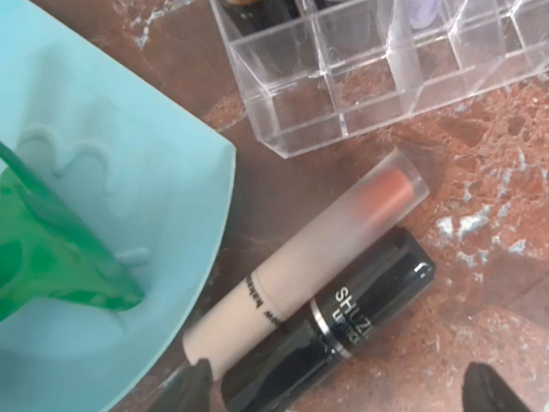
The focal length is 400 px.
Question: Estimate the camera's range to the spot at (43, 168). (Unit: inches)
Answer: 6.6

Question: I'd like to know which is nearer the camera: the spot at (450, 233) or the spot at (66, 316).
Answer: spot at (450, 233)

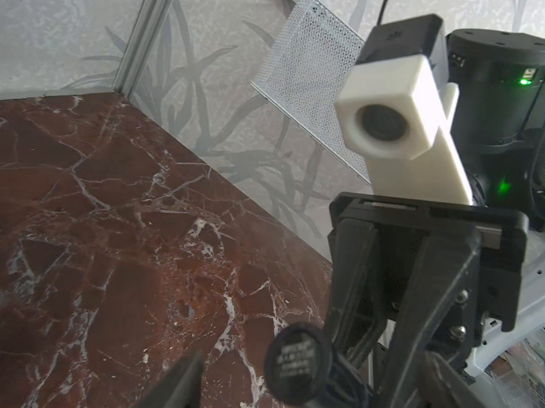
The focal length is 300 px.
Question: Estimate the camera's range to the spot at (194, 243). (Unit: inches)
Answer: 20.1

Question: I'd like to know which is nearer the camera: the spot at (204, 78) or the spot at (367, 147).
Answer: spot at (367, 147)

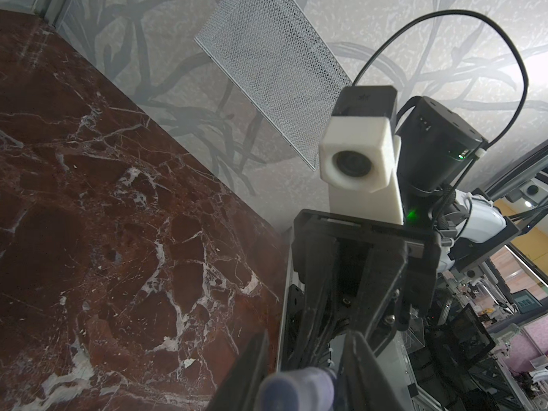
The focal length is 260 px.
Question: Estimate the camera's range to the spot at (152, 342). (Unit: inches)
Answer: 13.7

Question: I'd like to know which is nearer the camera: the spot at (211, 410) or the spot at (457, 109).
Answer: spot at (211, 410)

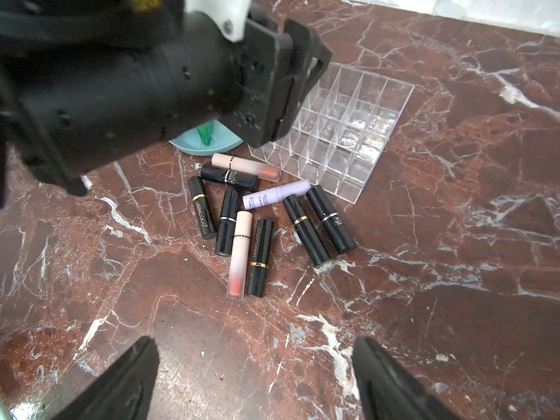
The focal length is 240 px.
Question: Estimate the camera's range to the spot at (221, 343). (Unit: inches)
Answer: 9.5

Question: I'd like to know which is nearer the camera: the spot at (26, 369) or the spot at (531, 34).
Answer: spot at (26, 369)

